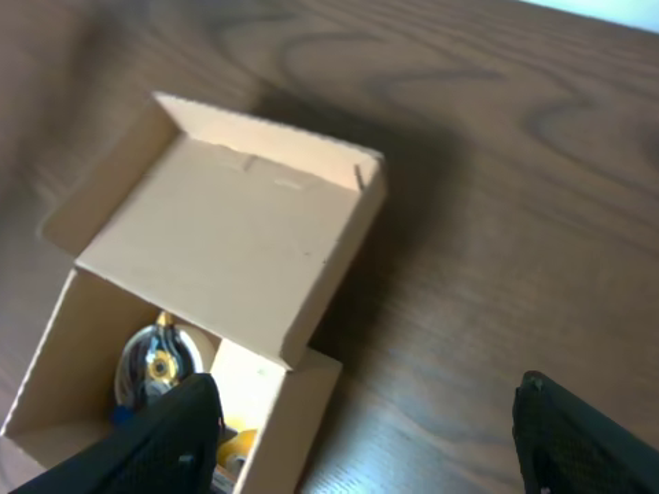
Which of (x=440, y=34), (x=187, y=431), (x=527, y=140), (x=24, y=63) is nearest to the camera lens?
(x=187, y=431)

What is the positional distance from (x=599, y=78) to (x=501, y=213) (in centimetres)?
12.5

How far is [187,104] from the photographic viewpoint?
32.8 cm

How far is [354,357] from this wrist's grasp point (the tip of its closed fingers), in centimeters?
26.3

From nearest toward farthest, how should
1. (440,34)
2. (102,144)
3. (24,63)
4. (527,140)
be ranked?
1. (527,140)
2. (440,34)
3. (102,144)
4. (24,63)

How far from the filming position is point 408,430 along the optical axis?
32.7 centimetres

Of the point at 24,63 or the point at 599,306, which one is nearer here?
the point at 599,306

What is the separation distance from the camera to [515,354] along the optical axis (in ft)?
1.009

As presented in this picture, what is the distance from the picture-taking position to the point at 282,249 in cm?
29.4

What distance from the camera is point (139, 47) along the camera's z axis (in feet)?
1.657

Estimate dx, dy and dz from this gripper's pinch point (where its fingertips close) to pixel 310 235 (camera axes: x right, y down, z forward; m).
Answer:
(-0.019, -0.042, 0.197)

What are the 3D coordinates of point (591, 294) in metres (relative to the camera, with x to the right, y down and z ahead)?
(0.182, 0.033, 0.295)

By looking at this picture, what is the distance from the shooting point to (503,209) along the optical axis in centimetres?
32.8

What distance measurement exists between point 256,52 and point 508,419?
39.5 cm

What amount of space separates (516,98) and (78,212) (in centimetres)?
34.0

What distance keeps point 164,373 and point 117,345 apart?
0.175ft

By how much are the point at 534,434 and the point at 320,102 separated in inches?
14.46

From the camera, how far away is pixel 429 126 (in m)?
0.362

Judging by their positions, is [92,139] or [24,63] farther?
[24,63]

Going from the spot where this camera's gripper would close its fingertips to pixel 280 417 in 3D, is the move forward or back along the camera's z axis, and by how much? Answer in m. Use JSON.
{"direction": "forward", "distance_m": 0.184}

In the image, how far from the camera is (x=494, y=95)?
0.346 meters

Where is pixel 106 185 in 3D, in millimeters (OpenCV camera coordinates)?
(-164, -45, 342)

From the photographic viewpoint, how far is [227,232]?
1.017 ft

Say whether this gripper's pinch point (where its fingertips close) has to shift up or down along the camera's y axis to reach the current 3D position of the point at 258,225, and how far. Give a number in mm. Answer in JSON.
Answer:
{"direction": "up", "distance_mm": 49}

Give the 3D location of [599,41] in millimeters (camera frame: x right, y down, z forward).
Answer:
(207, -157, 322)

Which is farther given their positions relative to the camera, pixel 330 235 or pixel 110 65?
pixel 110 65

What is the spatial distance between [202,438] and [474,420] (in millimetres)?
271
